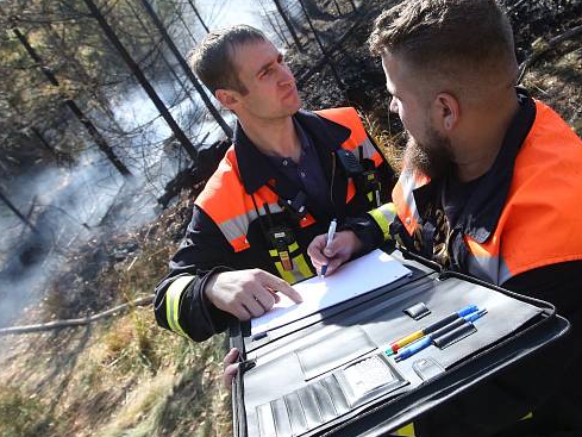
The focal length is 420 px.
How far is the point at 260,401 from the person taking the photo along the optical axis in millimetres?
1165

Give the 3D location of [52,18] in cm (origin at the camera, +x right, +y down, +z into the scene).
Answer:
(-602, -512, 1130)

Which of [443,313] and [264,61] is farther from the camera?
[264,61]

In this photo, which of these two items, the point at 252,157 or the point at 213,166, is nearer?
the point at 252,157

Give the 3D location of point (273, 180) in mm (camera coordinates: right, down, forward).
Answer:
(-90, -215, 2381)

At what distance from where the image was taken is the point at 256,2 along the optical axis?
103 ft

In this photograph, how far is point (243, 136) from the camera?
2476 millimetres

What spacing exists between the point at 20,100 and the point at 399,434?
15231mm

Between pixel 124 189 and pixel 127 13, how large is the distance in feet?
46.9

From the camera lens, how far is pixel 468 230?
4.71 ft

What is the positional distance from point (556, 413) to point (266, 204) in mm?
1629

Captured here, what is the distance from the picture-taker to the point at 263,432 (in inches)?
41.7

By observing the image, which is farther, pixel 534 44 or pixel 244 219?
pixel 534 44

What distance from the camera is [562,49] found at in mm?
5294

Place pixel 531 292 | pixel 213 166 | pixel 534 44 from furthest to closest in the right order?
pixel 213 166
pixel 534 44
pixel 531 292

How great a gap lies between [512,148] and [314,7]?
21.2 metres

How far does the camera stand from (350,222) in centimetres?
206

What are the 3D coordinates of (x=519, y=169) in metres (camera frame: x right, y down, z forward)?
(0.77, -0.16, 1.35)

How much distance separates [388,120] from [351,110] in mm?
4209

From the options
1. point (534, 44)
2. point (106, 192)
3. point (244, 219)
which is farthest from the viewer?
point (106, 192)

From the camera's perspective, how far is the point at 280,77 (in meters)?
2.45

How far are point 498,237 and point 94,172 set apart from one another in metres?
19.6

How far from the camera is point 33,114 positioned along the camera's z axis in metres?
13.6
